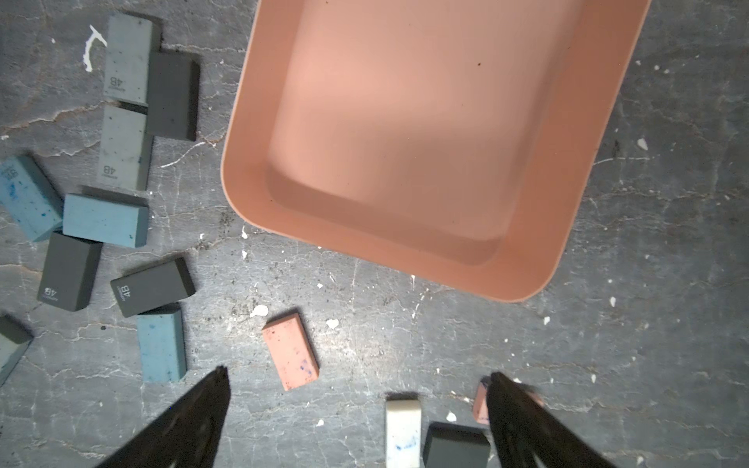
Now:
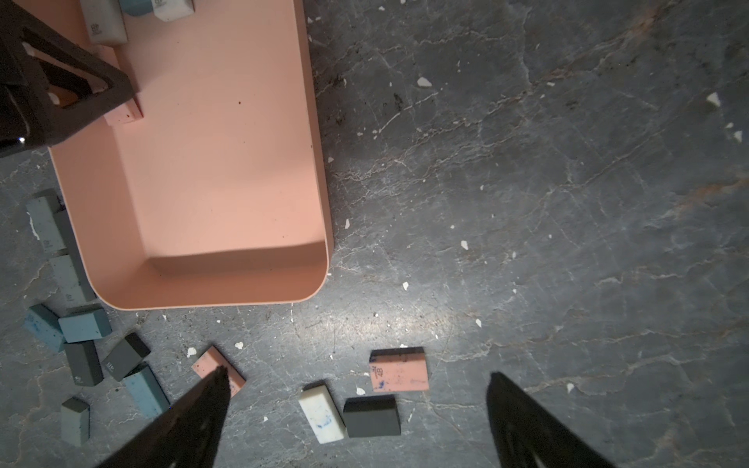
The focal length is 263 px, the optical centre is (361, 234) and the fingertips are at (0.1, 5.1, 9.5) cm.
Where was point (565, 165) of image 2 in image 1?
[711, 266]
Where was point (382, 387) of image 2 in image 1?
[488, 420]
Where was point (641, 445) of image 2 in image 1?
out of view
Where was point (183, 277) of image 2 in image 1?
[302, 215]
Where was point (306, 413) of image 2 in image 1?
[389, 428]
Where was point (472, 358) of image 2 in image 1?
[573, 411]
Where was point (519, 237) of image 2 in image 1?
[656, 312]
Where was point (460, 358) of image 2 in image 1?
[563, 408]
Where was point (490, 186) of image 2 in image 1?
[654, 258]
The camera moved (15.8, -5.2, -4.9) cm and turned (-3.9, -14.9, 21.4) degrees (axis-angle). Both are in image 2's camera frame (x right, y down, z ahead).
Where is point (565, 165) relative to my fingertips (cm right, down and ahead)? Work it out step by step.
In image 1: (711, 266)
Lens distortion: small
Without the rotation = (711, 266) rotated by (3.9, 14.9, -21.4) degrees = (992, 34)
Disparity in x = 992 − 565 = 427 px
Pixels from centre = 992 − 361 = 631 px
Depth = (focal length × move right − pixels from centre × move ahead) / disparity = (263 × 15.8 − 631 × (-4.9)) / 427 = (4155.4 − (-3091.9)) / 427 = 7247.3 / 427 = 17.0 cm
Right of the camera ≈ 13.3 cm
Down from the camera ≈ -4.2 cm
From the fingertips = (right, down, depth) − fingertips = (13.3, -4.2, 17.0) − (0.1, 5.1, 9.5) = (13.2, -9.3, 7.5) cm
Between the fingers? no
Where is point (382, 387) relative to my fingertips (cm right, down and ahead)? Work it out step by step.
In image 1: (488, 420)
Lens distortion: small
Without the rotation = (488, 420) rotated by (3.9, 14.9, -21.4) degrees = (650, 350)
Disparity in x = 650 − 382 = 268 px
Pixels from centre = 650 − 361 = 289 px
Depth = (focal length × move right − pixels from centre × move ahead) / disparity = (263 × 15.8 − 289 × (-4.9)) / 268 = (4155.4 − (-1416.1)) / 268 = 5571.5 / 268 = 20.8 cm
Right of the camera ≈ 1.7 cm
Down from the camera ≈ 11.3 cm
From the fingertips = (right, down, depth) − fingertips = (1.7, 11.3, 20.8) − (0.1, 5.1, 9.5) = (1.6, 6.2, 11.3) cm
Between the fingers? no
